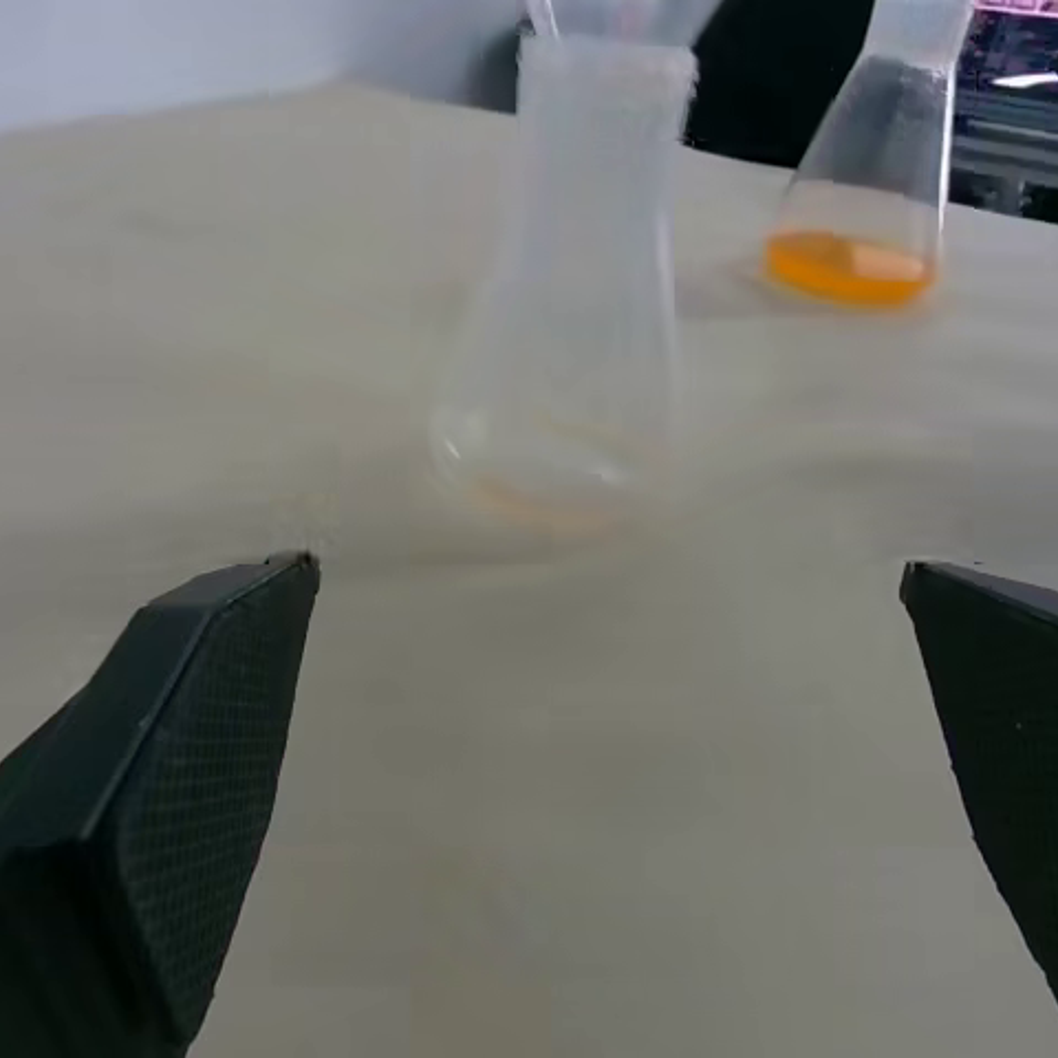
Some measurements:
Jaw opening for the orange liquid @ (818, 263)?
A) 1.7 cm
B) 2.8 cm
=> B
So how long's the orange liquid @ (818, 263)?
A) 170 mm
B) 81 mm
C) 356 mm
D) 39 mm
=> B
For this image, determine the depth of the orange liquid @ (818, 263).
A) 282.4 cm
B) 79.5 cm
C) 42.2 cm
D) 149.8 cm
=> C
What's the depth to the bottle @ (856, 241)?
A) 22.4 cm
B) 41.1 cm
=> B
